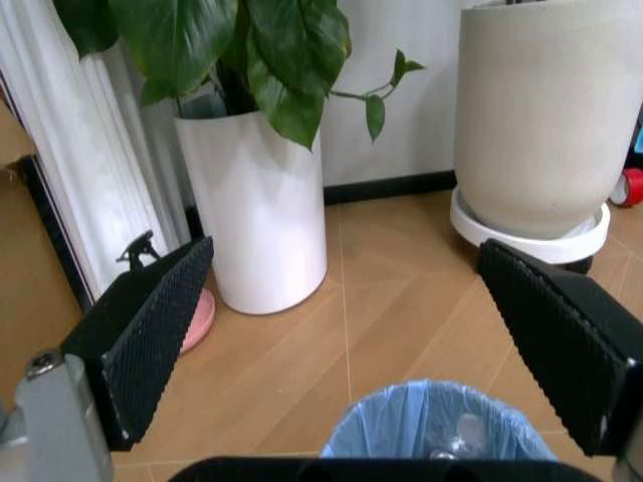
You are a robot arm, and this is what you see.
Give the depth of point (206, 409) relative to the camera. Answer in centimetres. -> About 70.0 cm.
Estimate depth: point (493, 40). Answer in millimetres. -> About 703 mm.
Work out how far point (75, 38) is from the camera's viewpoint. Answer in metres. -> About 0.681 m.
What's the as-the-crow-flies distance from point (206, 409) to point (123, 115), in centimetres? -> About 56.5 cm.
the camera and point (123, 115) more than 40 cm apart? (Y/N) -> Y.
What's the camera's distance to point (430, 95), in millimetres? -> About 1167 mm.
